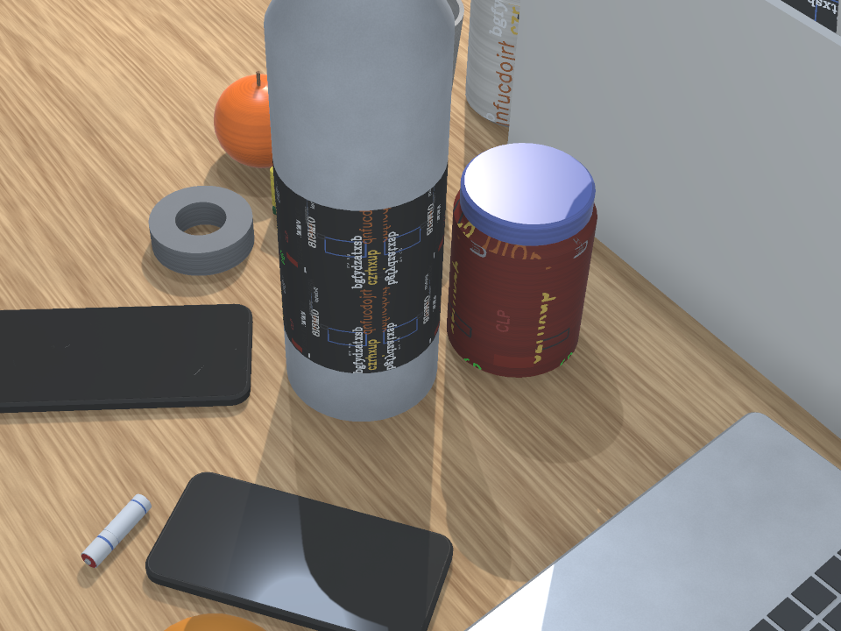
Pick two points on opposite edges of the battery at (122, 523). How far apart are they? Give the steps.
Real size ≈ 4.5 cm
Opposite edges: (86, 563), (146, 498)
Size in pixels = √((146 - 86)² + (563 - 498)²) = 88 px
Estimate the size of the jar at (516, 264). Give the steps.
Real size ≈ 13.3 cm
Opposite edges: (500, 375), (535, 144)
Size in pixels = √((535 - 500)² + (375 - 144)²) = 234 px
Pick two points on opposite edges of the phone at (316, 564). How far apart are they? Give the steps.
Real size ≈ 14.5 cm
Opposite edges: (165, 524), (438, 598)
Size in pixels = √((438 - 165)² + (598 - 524)²) = 283 px
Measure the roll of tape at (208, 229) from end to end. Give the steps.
Real size ≈ 6.3 cm
Opposite edges: (150, 235), (252, 226)
Size in pixels = √((252 - 150)² + (235 - 226)²) = 102 px
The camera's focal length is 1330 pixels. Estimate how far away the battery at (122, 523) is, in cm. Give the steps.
Distance = focal length · real size / size in pixels = 1330 · 4.5 / 88 = 68.0 cm
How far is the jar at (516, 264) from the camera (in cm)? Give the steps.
Distance = focal length · real size / size in pixels = 1330 · 13.3 / 234 = 75.6 cm
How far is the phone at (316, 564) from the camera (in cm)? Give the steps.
Distance = focal length · real size / size in pixels = 1330 · 14.5 / 283 = 68.1 cm
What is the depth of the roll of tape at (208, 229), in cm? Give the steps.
Distance = focal length · real size / size in pixels = 1330 · 6.3 / 102 = 82.1 cm
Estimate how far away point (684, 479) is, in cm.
70.9
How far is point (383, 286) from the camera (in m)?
0.68
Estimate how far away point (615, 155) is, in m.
0.81
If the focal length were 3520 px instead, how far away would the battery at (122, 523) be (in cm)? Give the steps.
Distance = focal length · real size / size in pixels = 3520 · 4.5 / 88 = 180.0 cm
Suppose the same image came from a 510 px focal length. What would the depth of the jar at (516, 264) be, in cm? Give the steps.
Distance = focal length · real size / size in pixels = 510 · 13.3 / 234 = 29.0 cm
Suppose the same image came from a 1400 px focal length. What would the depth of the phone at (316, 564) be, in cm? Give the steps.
Distance = focal length · real size / size in pixels = 1400 · 14.5 / 283 = 71.7 cm
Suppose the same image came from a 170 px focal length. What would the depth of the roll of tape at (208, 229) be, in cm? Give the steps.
Distance = focal length · real size / size in pixels = 170 · 6.3 / 102 = 10.5 cm
